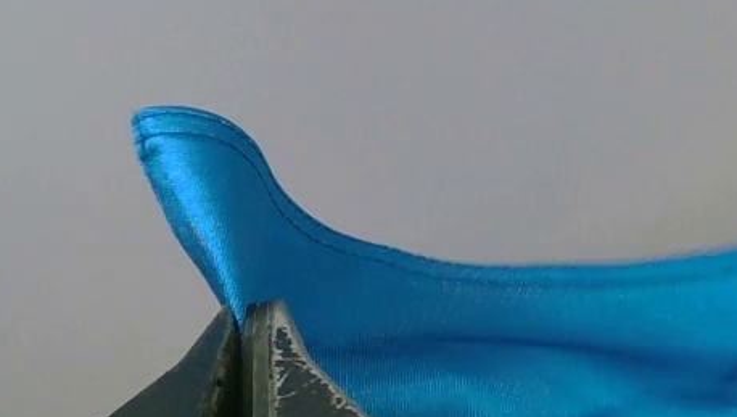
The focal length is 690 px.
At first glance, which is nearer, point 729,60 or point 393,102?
point 393,102

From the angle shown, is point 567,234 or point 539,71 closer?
point 539,71

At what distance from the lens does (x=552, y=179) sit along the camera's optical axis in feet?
1.766

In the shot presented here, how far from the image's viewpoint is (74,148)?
0.423m

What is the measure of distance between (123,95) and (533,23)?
0.269 meters

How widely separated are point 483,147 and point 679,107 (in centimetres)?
15.9

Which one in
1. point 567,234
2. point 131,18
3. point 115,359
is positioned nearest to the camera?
point 131,18

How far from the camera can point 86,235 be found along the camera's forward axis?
0.446 metres

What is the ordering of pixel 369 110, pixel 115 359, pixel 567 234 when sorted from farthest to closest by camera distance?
1. pixel 567 234
2. pixel 115 359
3. pixel 369 110

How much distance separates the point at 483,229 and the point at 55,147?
31.5 cm

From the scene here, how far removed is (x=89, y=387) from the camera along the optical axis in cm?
50.7

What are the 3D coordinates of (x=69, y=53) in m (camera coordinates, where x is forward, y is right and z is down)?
(0.405, -0.184, -0.095)

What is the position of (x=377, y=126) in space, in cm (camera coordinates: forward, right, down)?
(46.6, 0.4, -5.5)

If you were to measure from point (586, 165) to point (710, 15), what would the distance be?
131mm

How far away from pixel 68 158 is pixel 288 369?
1.213 feet

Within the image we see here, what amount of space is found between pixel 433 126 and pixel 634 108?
0.158 metres

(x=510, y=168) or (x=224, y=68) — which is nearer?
(x=224, y=68)

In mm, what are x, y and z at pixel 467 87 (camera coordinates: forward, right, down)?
(472, 64, -81)

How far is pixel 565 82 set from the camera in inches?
19.49

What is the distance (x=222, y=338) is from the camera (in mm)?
119

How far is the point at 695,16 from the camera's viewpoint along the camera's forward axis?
0.501 m

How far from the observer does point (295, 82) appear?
1.427 feet

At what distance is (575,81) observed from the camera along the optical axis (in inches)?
19.53
